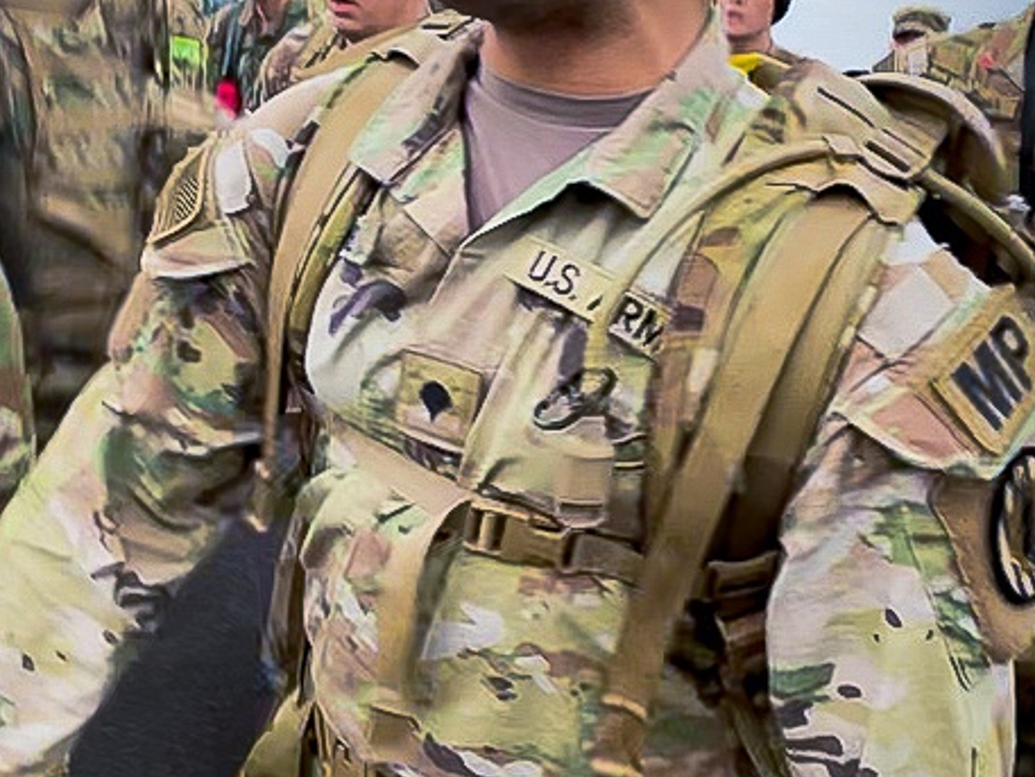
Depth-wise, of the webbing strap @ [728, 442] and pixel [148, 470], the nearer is the webbing strap @ [728, 442].
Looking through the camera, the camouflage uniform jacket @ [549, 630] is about 110 centimeters away.
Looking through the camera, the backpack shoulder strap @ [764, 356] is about 102 centimeters away.
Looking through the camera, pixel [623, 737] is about 110 centimeters away.
